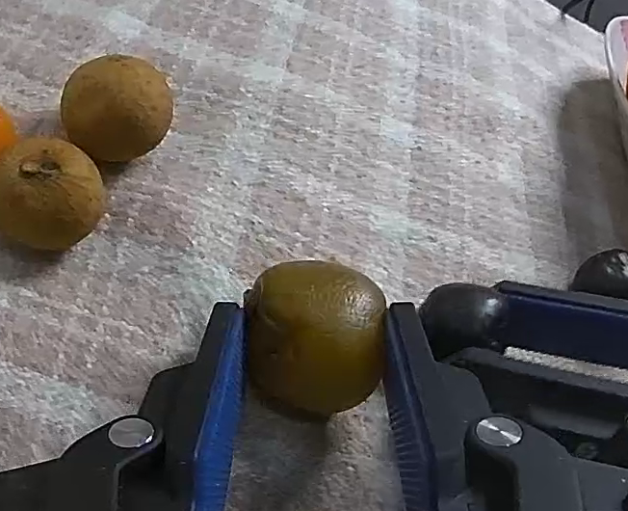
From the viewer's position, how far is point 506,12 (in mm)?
267

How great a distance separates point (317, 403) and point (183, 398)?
0.038m

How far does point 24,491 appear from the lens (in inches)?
2.80

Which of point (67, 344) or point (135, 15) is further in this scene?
point (135, 15)

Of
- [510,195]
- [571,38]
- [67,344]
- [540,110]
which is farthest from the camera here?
[571,38]

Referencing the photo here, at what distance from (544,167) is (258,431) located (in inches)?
6.14

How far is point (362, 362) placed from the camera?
120 mm

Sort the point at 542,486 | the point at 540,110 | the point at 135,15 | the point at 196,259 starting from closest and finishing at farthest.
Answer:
the point at 542,486
the point at 196,259
the point at 135,15
the point at 540,110

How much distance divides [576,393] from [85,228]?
0.110 meters

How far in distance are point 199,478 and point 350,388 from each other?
4.9cm

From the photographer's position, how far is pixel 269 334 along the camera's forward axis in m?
0.119

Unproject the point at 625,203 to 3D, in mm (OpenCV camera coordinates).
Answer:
(136, -19, 233)

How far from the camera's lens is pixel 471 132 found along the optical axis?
212 mm

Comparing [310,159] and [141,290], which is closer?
[141,290]

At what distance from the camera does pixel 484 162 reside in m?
0.207

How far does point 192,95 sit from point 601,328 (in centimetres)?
13.1

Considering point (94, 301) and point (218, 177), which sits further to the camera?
point (218, 177)

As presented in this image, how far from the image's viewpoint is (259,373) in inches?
4.88

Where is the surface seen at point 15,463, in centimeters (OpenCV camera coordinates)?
(-5.8, 4.3, 10.1)

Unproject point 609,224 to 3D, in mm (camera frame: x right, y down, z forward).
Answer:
(120, -10, 221)

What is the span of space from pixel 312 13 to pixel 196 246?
11.2 centimetres

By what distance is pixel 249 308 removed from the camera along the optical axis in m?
0.122

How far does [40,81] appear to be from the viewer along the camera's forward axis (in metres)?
0.147
